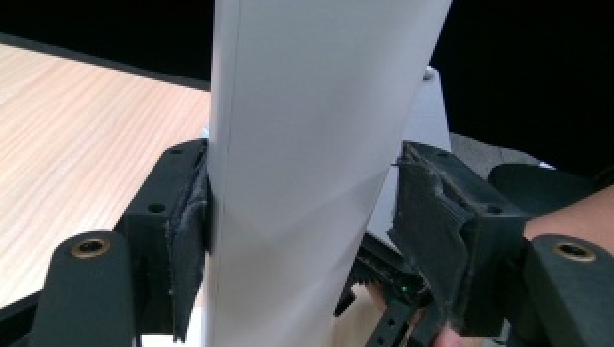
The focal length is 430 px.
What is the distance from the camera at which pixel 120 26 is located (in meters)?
1.181

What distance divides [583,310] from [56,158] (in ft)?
1.393

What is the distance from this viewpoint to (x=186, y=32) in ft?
3.796

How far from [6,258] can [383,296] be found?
272mm

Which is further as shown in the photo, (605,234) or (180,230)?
(605,234)

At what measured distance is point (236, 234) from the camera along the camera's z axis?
87 millimetres

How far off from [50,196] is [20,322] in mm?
338

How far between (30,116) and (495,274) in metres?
0.472

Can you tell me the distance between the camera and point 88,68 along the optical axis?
50.0 centimetres

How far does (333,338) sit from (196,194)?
26.0 centimetres

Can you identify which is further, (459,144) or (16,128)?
(459,144)

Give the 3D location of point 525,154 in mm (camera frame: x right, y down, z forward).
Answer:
(690, -62, 1436)

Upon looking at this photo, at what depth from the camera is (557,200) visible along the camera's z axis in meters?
0.432

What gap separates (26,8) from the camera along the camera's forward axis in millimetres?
1203

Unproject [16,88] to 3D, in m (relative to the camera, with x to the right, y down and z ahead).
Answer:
(-0.323, -0.094, 0.450)

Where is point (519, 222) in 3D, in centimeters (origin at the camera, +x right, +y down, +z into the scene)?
(3.6, 0.8, 7.8)

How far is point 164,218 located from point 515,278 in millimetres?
59

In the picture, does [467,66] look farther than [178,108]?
Yes

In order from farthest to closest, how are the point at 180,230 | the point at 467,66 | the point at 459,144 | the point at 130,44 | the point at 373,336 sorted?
the point at 459,144, the point at 130,44, the point at 467,66, the point at 373,336, the point at 180,230

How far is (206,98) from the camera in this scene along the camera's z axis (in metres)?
0.495

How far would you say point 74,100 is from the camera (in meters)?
0.452

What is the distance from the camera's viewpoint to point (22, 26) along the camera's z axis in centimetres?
125.3

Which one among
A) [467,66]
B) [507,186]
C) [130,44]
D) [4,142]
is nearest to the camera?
[4,142]
